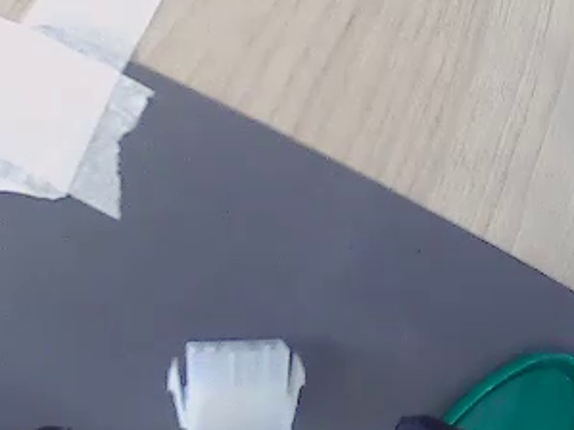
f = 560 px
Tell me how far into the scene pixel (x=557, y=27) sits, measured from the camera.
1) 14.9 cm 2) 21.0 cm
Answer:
1)
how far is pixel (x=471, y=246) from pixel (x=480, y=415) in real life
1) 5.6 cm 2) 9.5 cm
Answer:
1)
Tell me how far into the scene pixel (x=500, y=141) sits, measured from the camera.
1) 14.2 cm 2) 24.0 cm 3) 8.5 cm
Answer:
1)
